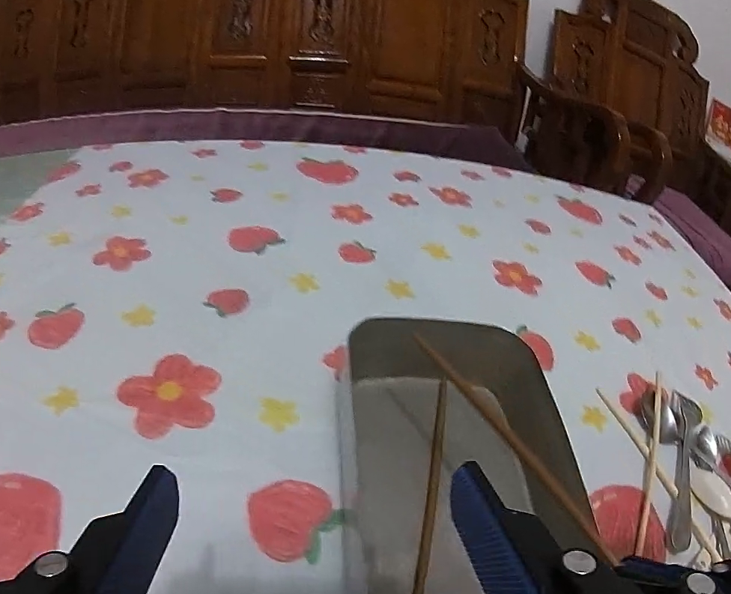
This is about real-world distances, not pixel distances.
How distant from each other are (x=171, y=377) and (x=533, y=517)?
0.845ft

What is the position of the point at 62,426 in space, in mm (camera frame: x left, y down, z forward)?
(191, 78, 237)

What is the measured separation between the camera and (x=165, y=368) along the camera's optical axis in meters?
0.290

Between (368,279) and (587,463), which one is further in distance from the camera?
(368,279)

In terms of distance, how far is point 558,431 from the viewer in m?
0.238

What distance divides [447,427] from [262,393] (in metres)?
0.123

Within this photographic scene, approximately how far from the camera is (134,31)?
1036mm

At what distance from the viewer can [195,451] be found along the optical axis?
245 millimetres

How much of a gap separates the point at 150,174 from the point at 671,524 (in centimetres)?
64.8

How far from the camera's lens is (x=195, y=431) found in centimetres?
25.6

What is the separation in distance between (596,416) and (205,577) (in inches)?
11.66

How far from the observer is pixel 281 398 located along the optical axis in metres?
0.288

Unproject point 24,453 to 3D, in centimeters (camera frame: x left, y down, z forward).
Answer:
(20.9, 9.2, 21.4)

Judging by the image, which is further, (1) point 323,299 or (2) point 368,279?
(2) point 368,279

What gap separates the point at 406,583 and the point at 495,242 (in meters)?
0.385

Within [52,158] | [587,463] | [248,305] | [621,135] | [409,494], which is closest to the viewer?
[409,494]

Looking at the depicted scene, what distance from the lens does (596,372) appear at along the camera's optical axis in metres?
0.359

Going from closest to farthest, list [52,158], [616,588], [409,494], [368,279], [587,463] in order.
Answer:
[616,588] → [409,494] → [587,463] → [368,279] → [52,158]

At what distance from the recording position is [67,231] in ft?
1.333

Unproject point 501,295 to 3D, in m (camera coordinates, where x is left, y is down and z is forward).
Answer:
(-0.128, -0.003, 0.421)

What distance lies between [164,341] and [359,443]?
159 mm

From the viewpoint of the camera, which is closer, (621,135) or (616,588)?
(616,588)

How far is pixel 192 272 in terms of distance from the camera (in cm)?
37.8
